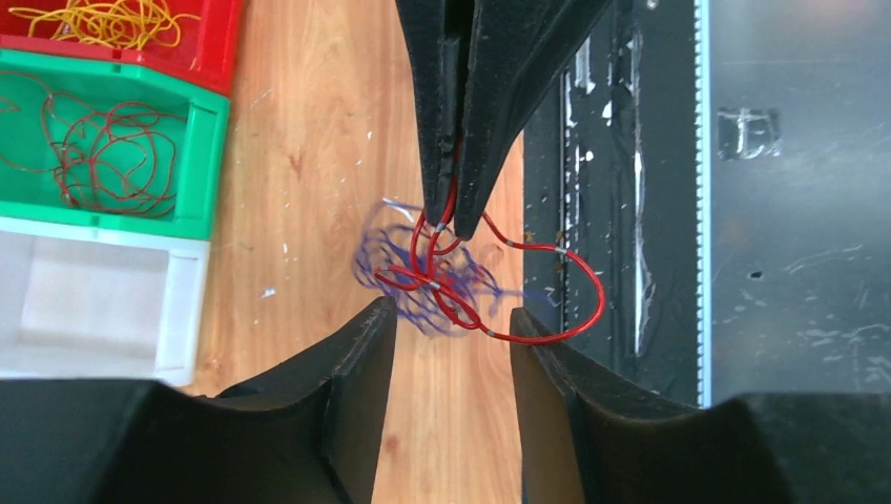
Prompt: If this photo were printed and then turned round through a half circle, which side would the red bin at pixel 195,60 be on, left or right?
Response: right

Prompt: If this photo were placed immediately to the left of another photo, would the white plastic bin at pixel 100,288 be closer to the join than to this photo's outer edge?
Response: no

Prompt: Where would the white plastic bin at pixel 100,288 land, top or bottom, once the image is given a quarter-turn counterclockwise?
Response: bottom

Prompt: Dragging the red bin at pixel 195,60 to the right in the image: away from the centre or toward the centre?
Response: toward the centre

